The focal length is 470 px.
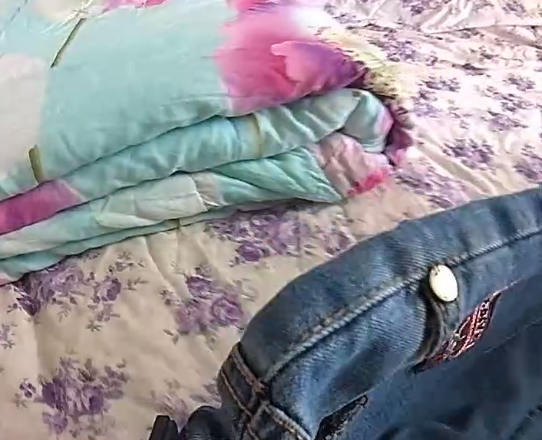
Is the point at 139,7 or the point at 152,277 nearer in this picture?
the point at 152,277

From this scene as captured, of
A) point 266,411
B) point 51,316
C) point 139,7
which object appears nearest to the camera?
point 266,411

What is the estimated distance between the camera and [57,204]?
10.97 inches

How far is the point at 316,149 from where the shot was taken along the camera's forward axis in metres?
0.34

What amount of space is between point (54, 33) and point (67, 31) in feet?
0.04

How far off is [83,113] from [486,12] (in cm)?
66.8

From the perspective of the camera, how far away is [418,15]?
66.1 centimetres

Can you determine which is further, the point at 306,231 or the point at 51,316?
the point at 306,231

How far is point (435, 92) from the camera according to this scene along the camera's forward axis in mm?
529

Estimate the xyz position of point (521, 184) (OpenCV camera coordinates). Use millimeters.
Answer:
(245, -45, 419)

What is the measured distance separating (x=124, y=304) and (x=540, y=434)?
0.837 ft

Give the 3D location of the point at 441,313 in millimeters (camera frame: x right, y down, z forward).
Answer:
(38, 19, 99)

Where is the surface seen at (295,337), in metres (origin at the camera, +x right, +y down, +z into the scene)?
(0.005, 0.023, 0.091)

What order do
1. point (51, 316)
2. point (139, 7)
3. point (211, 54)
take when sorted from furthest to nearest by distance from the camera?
point (139, 7) > point (211, 54) > point (51, 316)

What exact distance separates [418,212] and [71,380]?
0.874 feet

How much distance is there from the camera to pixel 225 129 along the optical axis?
1.002 ft

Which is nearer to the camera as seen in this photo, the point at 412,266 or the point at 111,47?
the point at 412,266

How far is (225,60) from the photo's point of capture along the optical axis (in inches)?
11.65

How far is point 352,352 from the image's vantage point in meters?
0.09

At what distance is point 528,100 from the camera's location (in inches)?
22.12

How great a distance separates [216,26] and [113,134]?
12.6cm

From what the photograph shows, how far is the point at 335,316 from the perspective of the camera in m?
0.09

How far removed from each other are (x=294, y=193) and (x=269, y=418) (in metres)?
0.25
